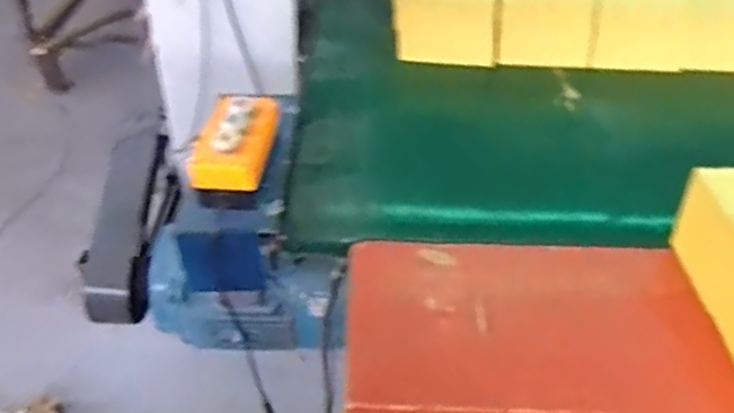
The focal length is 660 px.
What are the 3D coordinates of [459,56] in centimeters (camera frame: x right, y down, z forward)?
(15.6, -25.0, 109.1)

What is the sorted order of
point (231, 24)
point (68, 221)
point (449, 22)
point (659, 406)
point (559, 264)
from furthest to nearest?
point (68, 221) → point (231, 24) → point (449, 22) → point (559, 264) → point (659, 406)

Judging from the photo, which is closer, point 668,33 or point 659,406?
point 659,406

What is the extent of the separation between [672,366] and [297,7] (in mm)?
972

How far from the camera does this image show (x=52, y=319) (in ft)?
5.736

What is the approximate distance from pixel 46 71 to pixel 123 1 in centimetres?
51.3

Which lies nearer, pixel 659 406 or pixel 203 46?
pixel 659 406

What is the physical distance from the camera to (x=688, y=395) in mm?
627

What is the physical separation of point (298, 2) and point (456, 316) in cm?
83.4

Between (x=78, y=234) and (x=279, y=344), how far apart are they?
2.360ft

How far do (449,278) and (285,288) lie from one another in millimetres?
626

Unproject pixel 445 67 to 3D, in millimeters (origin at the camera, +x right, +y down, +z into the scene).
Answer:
(133, -234, 1095)

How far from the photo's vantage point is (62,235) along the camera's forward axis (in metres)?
1.783

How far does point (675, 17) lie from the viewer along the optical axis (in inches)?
43.97

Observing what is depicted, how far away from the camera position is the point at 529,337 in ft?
2.245

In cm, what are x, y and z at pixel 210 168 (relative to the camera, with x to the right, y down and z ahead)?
(-17.5, -4.3, 74.8)

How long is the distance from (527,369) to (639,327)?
0.435ft

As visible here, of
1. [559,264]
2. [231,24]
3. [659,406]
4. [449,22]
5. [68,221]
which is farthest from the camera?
[68,221]

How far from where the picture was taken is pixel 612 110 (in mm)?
1082

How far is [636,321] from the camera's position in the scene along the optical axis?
2.262ft

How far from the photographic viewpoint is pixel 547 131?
3.621 feet

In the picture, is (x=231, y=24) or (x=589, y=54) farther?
(x=231, y=24)

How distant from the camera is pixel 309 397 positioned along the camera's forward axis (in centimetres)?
157.7
